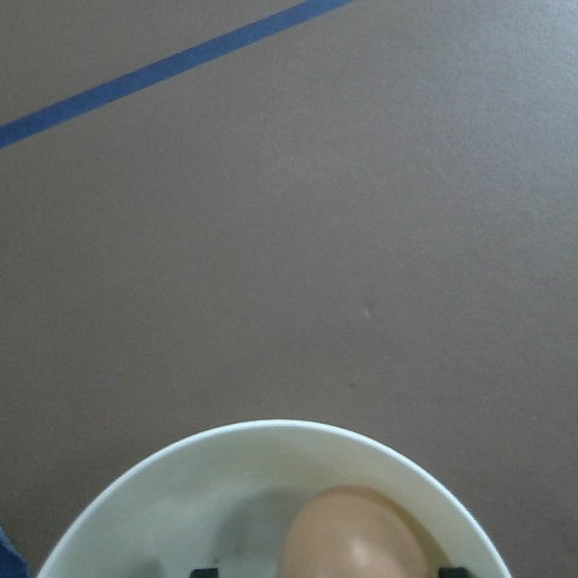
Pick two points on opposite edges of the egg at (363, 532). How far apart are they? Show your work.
Actual size ≈ 3.8 cm
Edges: (289, 532), (420, 532)
Apparent size = 420 − 289 = 131 px
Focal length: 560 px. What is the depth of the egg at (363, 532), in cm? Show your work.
Depth = focal length × actual size / apparent size = 560 × 3.8 / 131 = 16.2 cm
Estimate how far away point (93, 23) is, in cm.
24.8
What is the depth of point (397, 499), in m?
0.165
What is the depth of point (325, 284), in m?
0.211
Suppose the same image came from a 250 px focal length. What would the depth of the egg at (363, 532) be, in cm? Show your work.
Depth = focal length × actual size / apparent size = 250 × 3.8 / 131 = 7.3 cm
